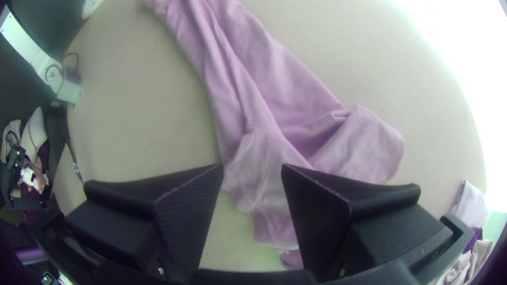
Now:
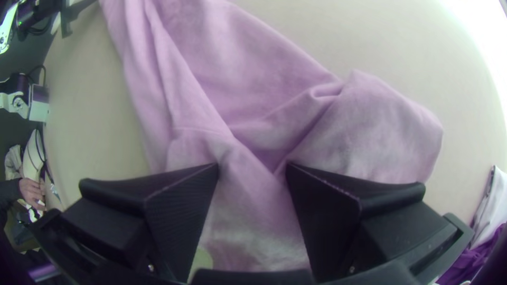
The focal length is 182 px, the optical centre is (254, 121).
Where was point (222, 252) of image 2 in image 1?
[265, 213]
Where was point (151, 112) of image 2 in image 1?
[232, 113]
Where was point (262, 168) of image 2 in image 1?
[301, 153]
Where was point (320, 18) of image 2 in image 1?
[339, 67]
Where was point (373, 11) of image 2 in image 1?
[373, 63]
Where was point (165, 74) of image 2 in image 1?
[245, 90]
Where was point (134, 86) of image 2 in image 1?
[218, 93]
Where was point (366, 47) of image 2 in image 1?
[364, 88]
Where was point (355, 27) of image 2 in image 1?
[360, 75]
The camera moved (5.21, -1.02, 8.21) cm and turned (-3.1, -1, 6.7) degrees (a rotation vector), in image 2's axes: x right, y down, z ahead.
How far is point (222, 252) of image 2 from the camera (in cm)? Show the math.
In image 1: (265, 213)
Lens distortion: too large to triangulate
Depth by eye ≈ 10.8 cm
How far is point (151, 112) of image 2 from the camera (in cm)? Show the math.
In image 1: (232, 113)
Lens distortion: too large to triangulate
Depth by eye ≈ 11.5 cm
